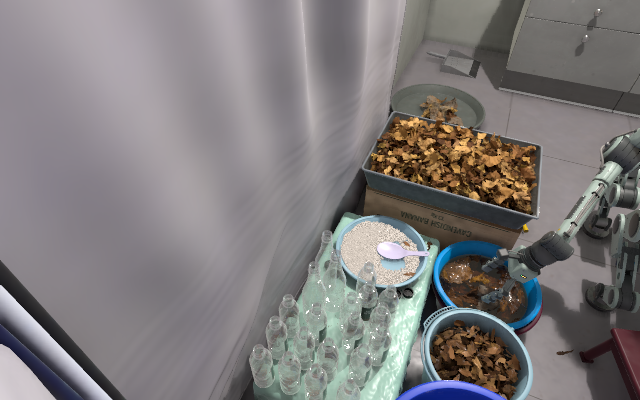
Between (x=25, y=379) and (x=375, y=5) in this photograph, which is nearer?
(x=25, y=379)

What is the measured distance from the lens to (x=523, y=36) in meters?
2.093

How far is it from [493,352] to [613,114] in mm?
1862

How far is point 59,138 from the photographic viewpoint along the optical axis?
15.22 inches

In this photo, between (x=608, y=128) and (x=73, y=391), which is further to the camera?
(x=608, y=128)

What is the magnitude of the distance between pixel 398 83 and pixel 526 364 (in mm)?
1807

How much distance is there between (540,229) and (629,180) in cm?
35.5

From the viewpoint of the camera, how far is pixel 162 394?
71.9 centimetres

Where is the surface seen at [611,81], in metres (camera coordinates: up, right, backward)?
(0.609, 1.499, -2.065)

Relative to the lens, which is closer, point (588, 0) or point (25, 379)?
point (25, 379)

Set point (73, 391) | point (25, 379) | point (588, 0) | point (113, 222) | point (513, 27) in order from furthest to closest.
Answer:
point (513, 27)
point (588, 0)
point (113, 222)
point (73, 391)
point (25, 379)

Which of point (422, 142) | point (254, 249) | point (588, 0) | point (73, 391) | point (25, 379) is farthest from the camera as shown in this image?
point (588, 0)

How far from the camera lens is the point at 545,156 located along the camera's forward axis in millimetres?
1927

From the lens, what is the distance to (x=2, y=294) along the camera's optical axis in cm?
29.4

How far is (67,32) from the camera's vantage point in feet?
1.187

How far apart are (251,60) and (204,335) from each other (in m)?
0.537

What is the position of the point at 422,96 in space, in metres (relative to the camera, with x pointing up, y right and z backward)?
(0.594, 0.588, -2.305)

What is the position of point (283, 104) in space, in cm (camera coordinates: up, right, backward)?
(19.6, -7.5, -82.3)

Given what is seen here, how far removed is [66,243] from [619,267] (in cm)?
140.3

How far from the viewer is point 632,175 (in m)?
1.318

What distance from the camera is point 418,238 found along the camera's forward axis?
4.321 ft

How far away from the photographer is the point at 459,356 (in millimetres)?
1090

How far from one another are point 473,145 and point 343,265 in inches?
25.36
